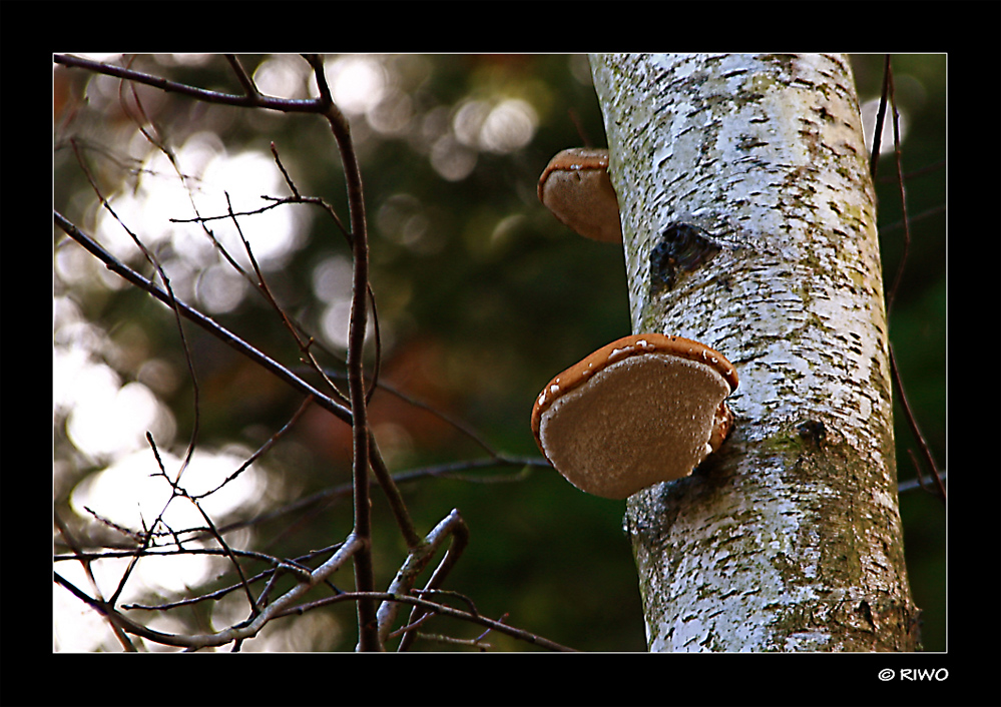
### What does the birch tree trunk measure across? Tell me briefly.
Approximately 7.3 inches.

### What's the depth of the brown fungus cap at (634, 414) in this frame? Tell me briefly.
36.1 inches.

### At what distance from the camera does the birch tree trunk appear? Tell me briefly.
Somewhere near 37.2 inches.

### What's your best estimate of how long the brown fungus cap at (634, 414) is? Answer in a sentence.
It's about 5.8 inches long.

